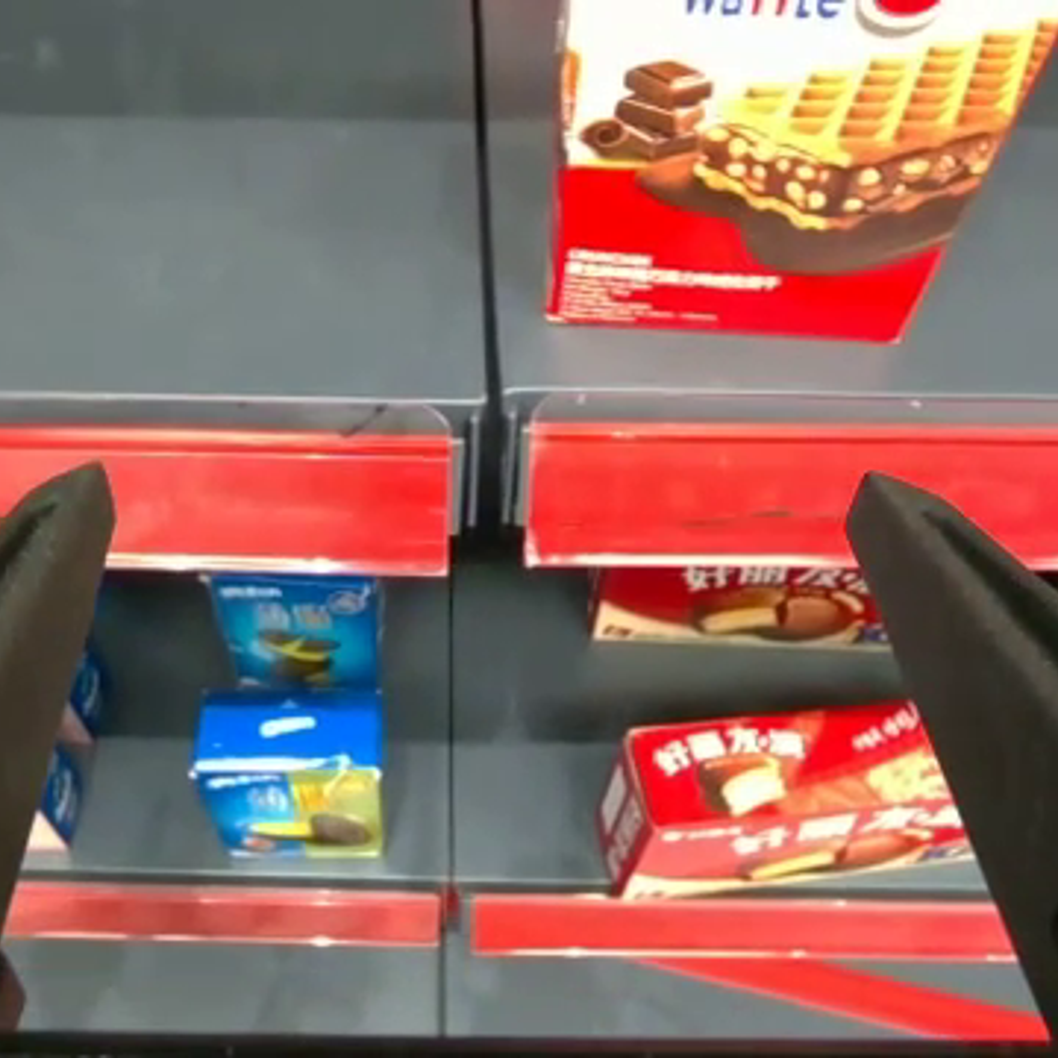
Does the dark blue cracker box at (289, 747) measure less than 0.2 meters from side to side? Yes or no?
yes

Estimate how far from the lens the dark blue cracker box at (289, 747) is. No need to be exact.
approximately 50 centimeters

